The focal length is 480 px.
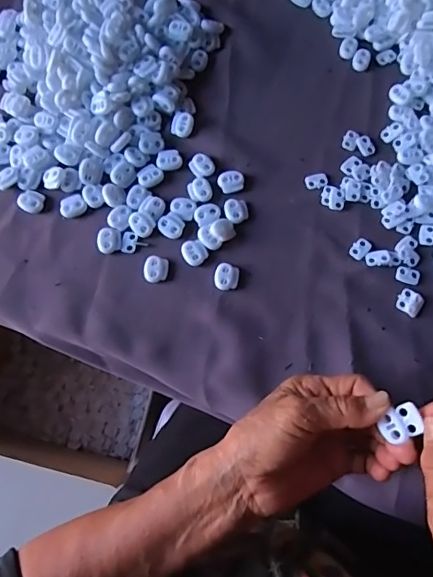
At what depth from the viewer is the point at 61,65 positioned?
0.43 m

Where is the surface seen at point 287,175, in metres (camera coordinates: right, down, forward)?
(0.062, -0.097, 0.418)

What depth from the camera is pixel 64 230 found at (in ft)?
1.35

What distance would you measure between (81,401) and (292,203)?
1.999 feet

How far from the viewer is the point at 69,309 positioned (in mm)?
391

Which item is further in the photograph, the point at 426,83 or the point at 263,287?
the point at 426,83

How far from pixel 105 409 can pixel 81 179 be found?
53.9 centimetres

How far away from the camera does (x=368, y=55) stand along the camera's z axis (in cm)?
44.9

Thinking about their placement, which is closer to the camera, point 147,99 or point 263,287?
point 263,287

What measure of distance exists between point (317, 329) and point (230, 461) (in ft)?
0.45

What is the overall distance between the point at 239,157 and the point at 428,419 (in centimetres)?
26.6

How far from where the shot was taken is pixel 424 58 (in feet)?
1.44

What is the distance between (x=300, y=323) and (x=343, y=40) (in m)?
0.28

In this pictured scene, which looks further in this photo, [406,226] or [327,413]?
[406,226]

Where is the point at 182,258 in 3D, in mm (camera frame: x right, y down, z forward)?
(-28, -25, 397)

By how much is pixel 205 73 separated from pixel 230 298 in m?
0.22

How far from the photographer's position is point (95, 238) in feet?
1.32

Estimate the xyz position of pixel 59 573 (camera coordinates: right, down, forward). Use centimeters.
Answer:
(-9.6, 17.4, 28.9)

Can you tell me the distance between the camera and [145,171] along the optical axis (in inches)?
16.57

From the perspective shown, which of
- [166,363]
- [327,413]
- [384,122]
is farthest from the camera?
[384,122]

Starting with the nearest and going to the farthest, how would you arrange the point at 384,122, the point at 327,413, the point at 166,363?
the point at 327,413
the point at 166,363
the point at 384,122

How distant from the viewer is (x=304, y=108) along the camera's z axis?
0.44 m

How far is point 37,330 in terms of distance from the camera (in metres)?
0.40
